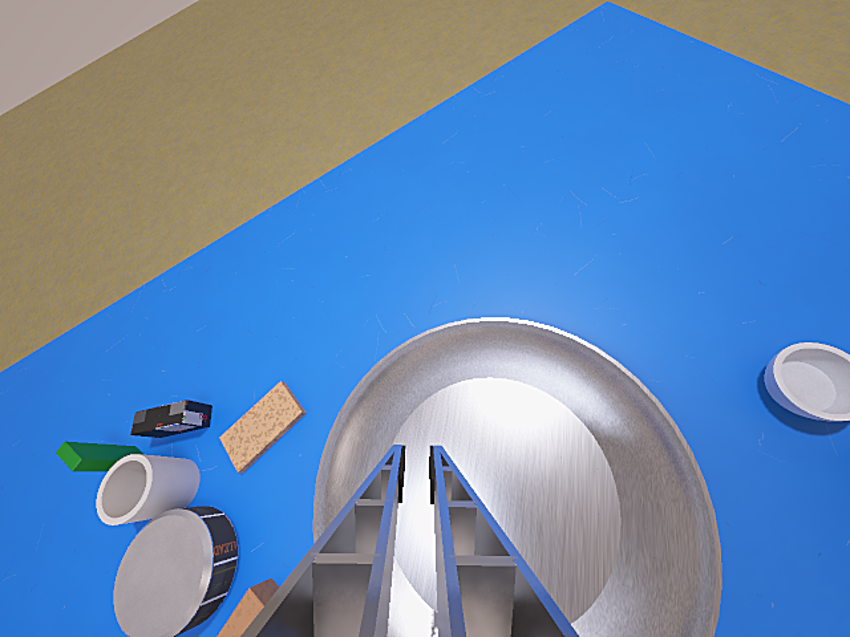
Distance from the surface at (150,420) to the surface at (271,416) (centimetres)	11.3
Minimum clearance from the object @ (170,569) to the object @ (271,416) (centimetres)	3.2
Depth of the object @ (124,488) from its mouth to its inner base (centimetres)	4.7
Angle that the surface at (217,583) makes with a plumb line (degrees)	0
